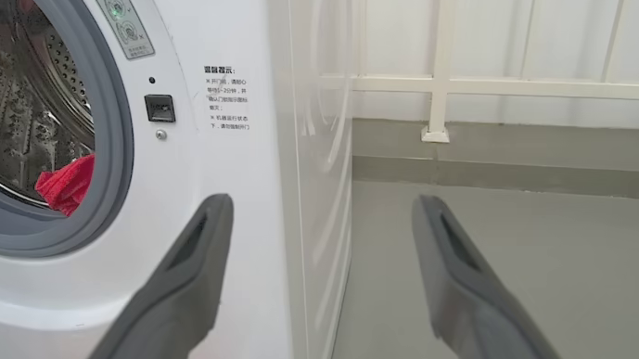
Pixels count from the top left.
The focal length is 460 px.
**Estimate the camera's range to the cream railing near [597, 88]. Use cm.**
About 102.3 cm.

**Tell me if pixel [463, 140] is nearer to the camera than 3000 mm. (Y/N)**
Y.

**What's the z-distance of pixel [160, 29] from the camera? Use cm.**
About 30.2 cm.

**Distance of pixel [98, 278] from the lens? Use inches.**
About 17.3 in.

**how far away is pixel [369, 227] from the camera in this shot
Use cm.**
About 93.0 cm.

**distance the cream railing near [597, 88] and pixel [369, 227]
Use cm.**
About 61.5 cm.

